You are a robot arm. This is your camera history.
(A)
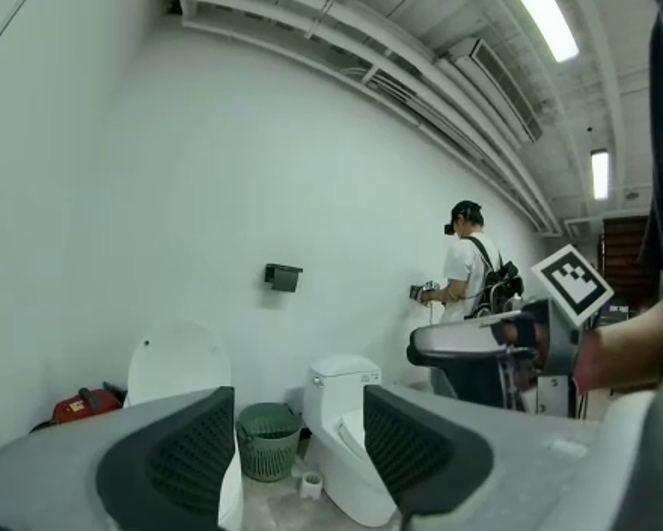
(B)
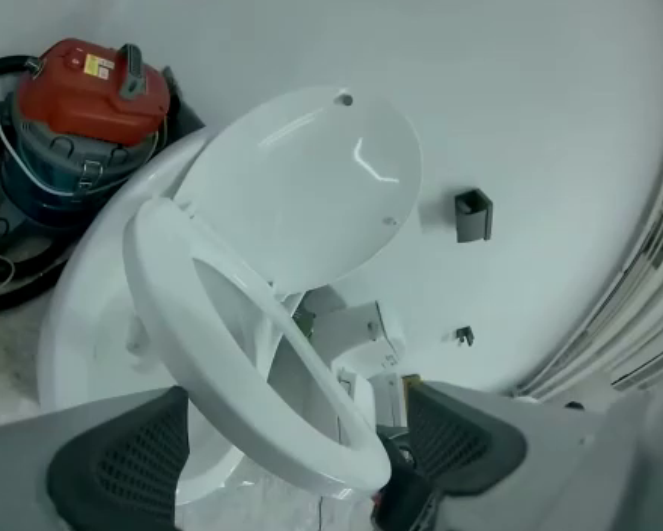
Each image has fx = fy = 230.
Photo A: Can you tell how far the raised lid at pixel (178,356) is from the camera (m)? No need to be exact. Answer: 0.7
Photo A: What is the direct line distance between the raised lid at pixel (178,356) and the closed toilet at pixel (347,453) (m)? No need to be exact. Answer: 0.8
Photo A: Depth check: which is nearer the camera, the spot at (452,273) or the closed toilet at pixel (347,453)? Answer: closed toilet at pixel (347,453)
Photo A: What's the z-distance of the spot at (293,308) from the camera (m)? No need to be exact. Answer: 1.3
